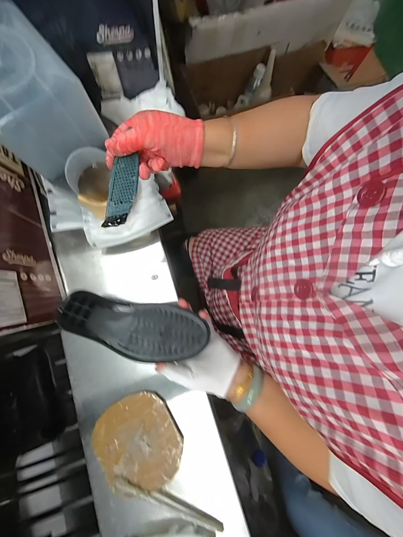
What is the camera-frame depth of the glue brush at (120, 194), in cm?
27.7
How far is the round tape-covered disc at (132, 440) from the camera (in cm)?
35.2
